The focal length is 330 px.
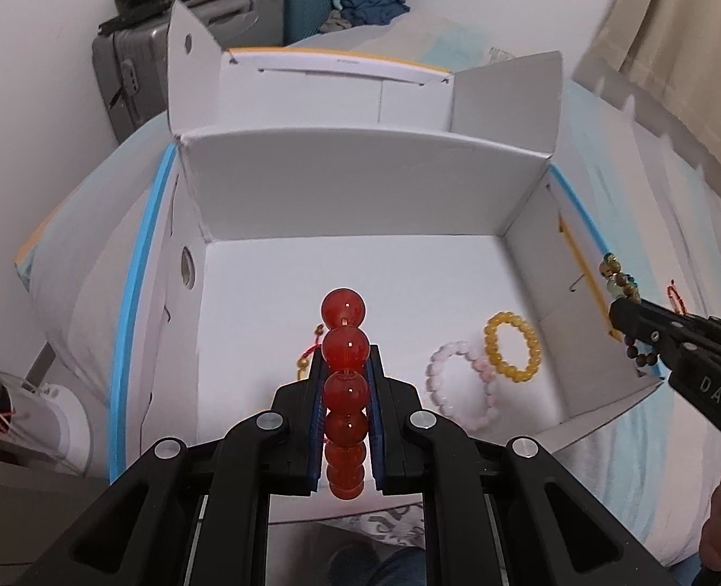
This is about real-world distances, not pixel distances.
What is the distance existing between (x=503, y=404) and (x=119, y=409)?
0.28 metres

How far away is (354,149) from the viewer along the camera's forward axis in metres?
0.24

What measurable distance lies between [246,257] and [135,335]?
16.8 cm

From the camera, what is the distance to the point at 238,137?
0.673 feet

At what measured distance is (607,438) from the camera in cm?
25.5

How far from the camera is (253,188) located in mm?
248

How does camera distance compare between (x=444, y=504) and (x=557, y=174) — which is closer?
(x=444, y=504)

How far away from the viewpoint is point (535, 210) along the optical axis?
30.2 cm

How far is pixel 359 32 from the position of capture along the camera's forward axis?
74.3 centimetres

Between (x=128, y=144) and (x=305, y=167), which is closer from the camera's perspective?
(x=305, y=167)

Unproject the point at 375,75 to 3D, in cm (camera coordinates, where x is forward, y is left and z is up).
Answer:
(39.4, -2.4, 30.7)

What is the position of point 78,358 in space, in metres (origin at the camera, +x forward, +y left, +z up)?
(0.245, 0.291, -0.072)

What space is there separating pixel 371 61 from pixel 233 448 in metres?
0.48

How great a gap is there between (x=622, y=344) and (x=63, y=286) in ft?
1.79

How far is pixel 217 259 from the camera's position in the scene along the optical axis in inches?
11.18

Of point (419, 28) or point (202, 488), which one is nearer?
point (202, 488)

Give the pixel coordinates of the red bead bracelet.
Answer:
(344, 357)

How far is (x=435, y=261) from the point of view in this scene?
12.84 inches

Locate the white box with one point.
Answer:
(347, 180)
